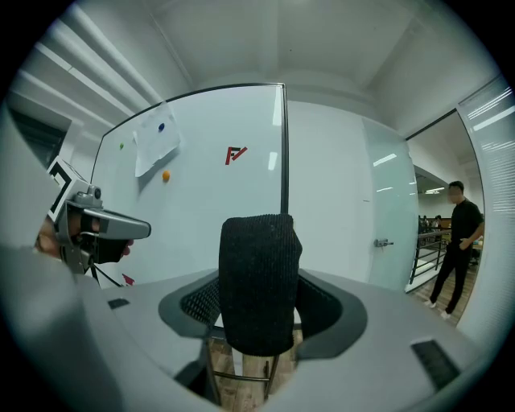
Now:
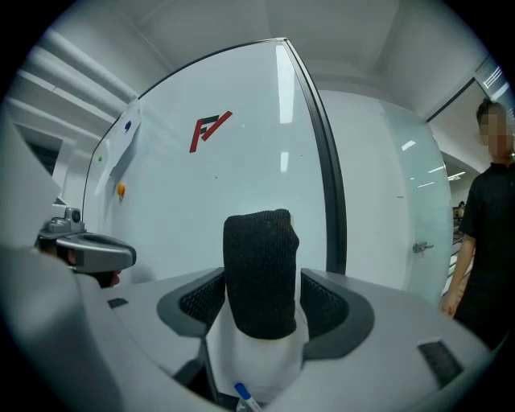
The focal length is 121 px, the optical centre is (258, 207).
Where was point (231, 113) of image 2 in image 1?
[246, 148]
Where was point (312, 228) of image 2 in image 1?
[275, 201]
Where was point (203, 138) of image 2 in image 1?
[233, 159]
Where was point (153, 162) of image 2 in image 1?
[199, 164]
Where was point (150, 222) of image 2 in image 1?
[198, 196]
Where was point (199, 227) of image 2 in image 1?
[230, 198]
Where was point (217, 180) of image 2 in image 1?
[240, 180]
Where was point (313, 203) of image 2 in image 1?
[276, 192]
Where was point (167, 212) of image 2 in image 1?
[212, 191]
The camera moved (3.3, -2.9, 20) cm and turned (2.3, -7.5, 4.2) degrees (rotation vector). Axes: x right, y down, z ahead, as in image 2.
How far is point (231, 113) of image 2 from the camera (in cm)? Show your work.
Same point in image 1: (246, 148)
Lens distortion: too large to triangulate
Estimated depth ≈ 13.8 cm
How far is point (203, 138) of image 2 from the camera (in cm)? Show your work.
Same point in image 1: (233, 159)
Lens distortion: too large to triangulate
Estimated depth ≈ 14.2 cm
